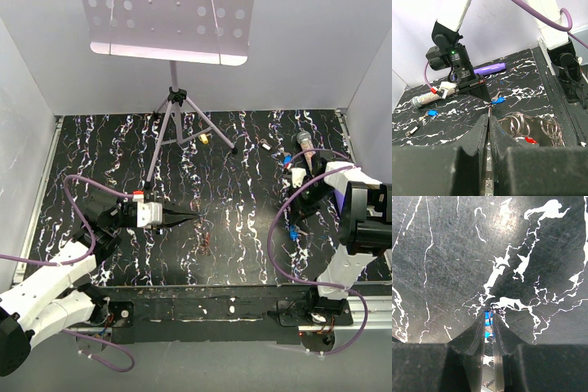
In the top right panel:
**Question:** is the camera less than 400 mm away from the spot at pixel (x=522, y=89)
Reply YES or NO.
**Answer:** NO

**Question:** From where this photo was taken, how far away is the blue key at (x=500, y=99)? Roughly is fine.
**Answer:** around 562 mm

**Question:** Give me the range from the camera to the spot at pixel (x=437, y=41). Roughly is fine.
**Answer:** around 411 mm

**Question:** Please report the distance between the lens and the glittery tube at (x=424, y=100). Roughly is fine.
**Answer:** around 690 mm

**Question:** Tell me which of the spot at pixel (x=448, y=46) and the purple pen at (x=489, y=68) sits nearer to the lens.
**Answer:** the spot at pixel (x=448, y=46)

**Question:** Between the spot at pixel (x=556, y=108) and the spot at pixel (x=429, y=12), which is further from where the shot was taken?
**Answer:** the spot at pixel (x=429, y=12)

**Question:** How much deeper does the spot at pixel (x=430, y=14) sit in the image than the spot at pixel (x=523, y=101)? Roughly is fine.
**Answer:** around 108 mm

